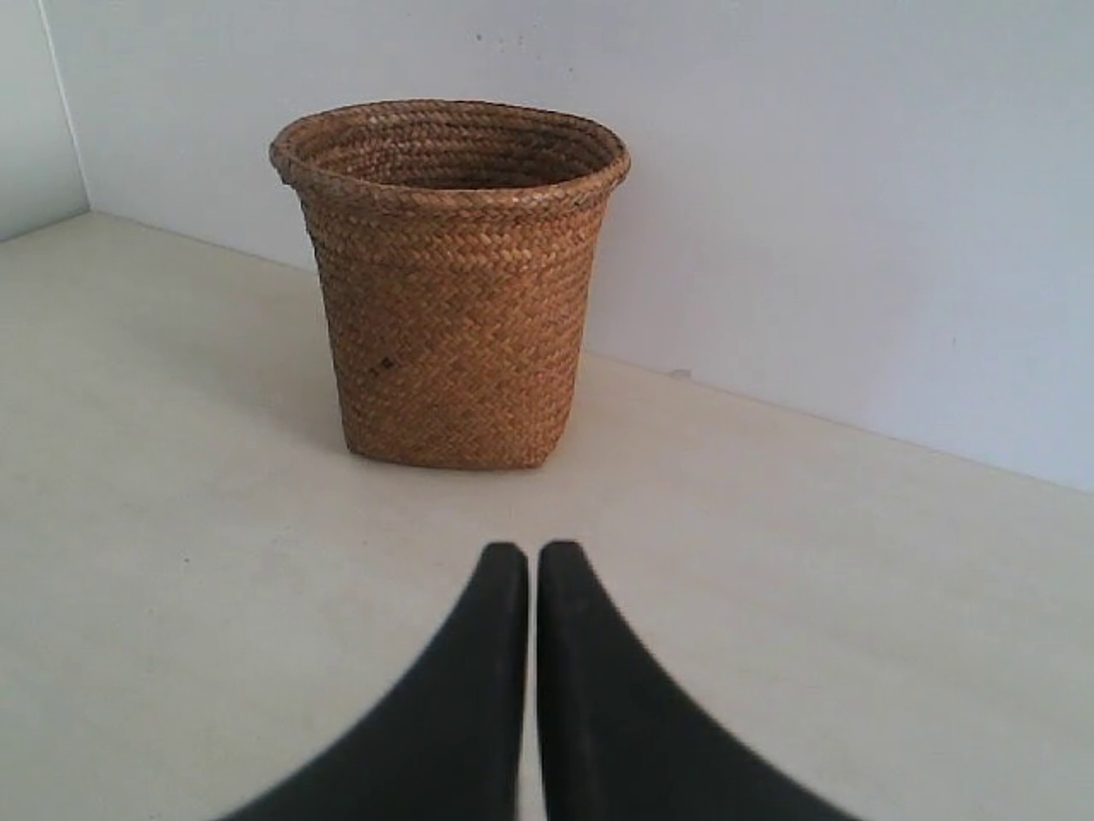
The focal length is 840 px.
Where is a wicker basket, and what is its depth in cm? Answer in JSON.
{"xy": [453, 214], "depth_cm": 52.4}
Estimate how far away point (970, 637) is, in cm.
53.8
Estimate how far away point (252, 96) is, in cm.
88.1
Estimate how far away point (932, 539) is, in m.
0.616
